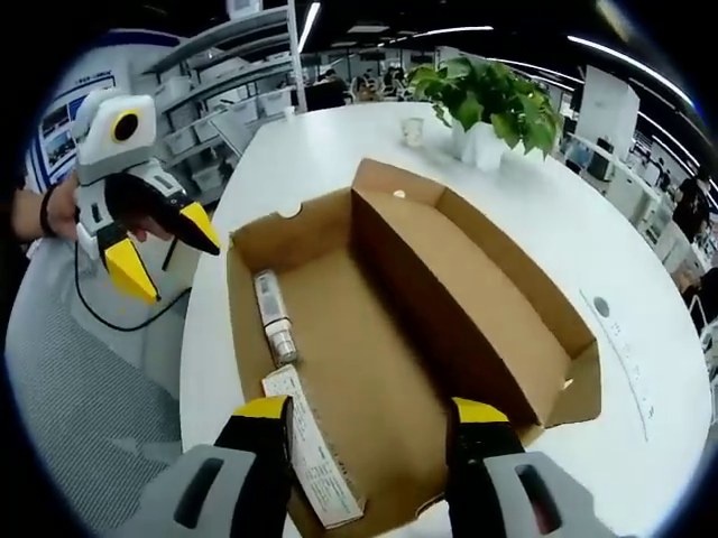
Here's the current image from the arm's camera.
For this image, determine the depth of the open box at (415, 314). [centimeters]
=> 22.2cm
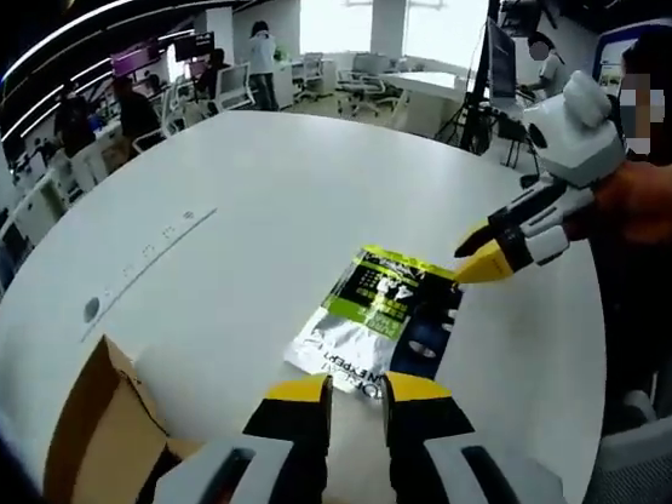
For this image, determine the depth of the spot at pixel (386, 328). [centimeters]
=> 21.1cm
